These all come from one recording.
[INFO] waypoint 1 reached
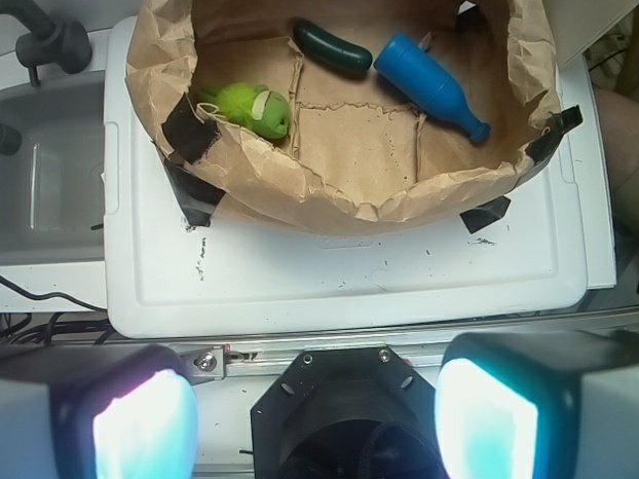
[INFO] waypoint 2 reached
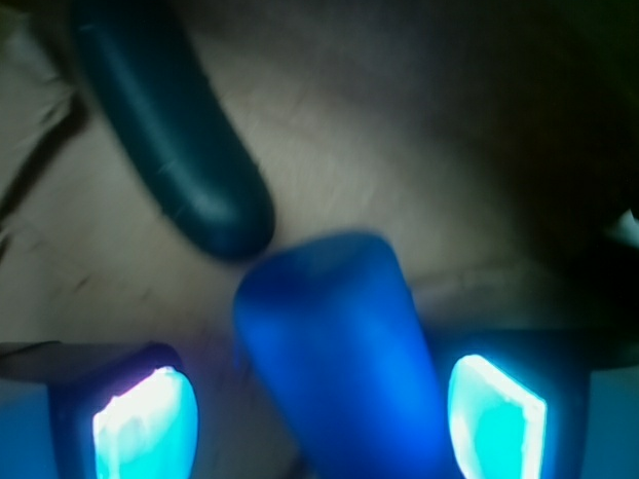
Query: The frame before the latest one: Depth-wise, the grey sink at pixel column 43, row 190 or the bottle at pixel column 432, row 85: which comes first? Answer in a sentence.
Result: For the grey sink at pixel column 43, row 190 versus the bottle at pixel column 432, row 85, closer to the camera is the bottle.
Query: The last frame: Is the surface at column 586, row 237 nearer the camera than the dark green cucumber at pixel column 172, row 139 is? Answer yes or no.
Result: No.
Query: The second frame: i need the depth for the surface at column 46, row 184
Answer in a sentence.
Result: Looking through the camera, the surface at column 46, row 184 is about 8.3 cm away.
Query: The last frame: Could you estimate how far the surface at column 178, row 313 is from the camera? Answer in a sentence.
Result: The picture puts the surface at column 178, row 313 at a depth of 9.0 cm.
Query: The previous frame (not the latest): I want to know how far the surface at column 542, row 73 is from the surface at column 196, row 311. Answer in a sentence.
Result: Taking depth into account, the surface at column 542, row 73 and the surface at column 196, row 311 are 29.6 cm apart.
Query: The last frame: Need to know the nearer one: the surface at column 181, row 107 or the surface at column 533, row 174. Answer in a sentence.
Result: Comparing how far the surface at column 181, row 107 and the surface at column 533, row 174 are from the camera, the nearer is the surface at column 181, row 107.
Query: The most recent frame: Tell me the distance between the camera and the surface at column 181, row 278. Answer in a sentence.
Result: The depth of the surface at column 181, row 278 is 9.0 cm.
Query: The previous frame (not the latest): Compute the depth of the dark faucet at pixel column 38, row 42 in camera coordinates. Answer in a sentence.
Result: The depth at the dark faucet at pixel column 38, row 42 is 27.7 cm.
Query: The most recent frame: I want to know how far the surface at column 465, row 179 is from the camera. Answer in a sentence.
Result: Along the camera's viewing axis, the surface at column 465, row 179 is 9.6 cm out.
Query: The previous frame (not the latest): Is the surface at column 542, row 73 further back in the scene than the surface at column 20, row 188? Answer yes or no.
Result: No.
